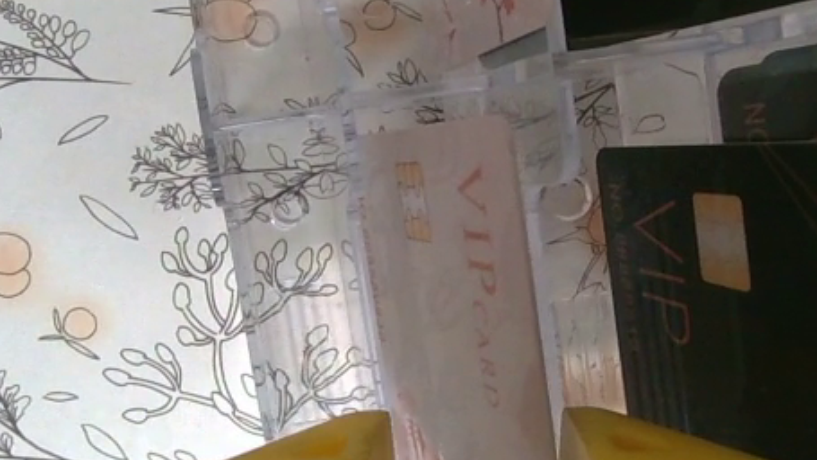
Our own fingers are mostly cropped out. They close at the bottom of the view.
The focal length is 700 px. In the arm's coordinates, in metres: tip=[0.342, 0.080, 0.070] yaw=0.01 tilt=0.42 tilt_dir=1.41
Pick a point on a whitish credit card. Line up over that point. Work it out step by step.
Whitish credit card: at (455, 283)
Spot straight below the gripper: (477, 441)
Error right in the picture ≈ -0.003 m
Error up in the picture ≈ 0.022 m
Picture right, in the arm's axes = (cos(yaw), sin(yaw)) = (cos(0.01), sin(0.01)) = (1.000, 0.010)
Picture up, in the arm's axes = (-sin(yaw), cos(yaw)) = (-0.010, 1.000)
Move = error right * picture right + error up * picture up = -0.003 * (1.000, 0.010) + 0.022 * (-0.010, 1.000) = (-0.003, 0.022) m
Goal = tip + move = (0.342, 0.080) + (-0.003, 0.022) = (0.339, 0.102) m
Distance to move = sqrt((-0.003)^2 + 0.022^2) = 0.022 m
Lined up before the move (within 0.02 m)? 0.022 >= 0.02, so no
